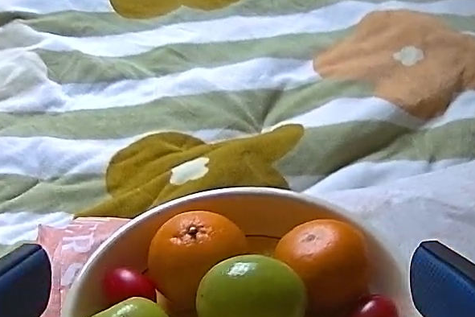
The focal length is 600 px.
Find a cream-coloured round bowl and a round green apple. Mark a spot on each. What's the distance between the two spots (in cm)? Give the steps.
Cream-coloured round bowl: at (266, 214), depth ≈ 38.5 cm
Round green apple: at (248, 298), depth ≈ 28.6 cm
Gap across the image ≈ 3.0 cm
Depth gap = 38.5 - 28.6 = 9.9 cm
Distance = √(gap across the image² + depth gap²) = √(3.0² + 9.9²) = 10.3 cm
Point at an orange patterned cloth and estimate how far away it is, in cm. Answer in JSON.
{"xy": [74, 243], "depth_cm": 39.4}
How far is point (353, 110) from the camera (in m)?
0.792
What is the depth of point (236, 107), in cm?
84.7
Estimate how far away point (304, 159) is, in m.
0.725
